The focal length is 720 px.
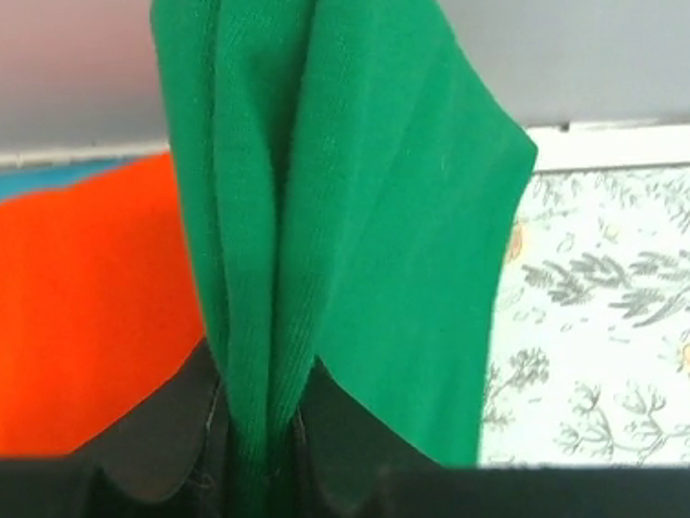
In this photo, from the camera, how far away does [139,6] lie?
0.278 m

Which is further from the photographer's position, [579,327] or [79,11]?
[579,327]

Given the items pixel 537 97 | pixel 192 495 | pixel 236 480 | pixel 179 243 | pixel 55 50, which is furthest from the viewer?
pixel 537 97

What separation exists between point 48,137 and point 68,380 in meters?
0.143

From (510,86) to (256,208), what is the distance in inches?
11.03

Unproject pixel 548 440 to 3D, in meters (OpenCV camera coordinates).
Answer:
(0.092, 0.083, 0.340)

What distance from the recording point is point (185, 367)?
112 mm

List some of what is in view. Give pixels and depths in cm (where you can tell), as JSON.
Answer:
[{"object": "flat orange-red t-shirt", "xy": [31, 316], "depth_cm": 33.3}, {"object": "blue t-shirt", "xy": [8, 188], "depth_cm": 36.7}, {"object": "green shirt", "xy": [334, 227]}]

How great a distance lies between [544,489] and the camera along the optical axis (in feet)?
0.113

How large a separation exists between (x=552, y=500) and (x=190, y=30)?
9.5 cm

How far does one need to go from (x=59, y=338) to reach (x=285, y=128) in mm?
260

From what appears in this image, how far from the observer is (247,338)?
0.314 ft

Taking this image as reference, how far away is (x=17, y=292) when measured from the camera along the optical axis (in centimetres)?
33.8

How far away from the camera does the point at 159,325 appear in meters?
0.328

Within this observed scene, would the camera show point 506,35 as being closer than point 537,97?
Yes

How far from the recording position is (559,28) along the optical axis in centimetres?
31.1

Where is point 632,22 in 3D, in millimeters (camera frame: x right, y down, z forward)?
(119, -98, 309)

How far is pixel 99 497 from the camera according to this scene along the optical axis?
0.039m
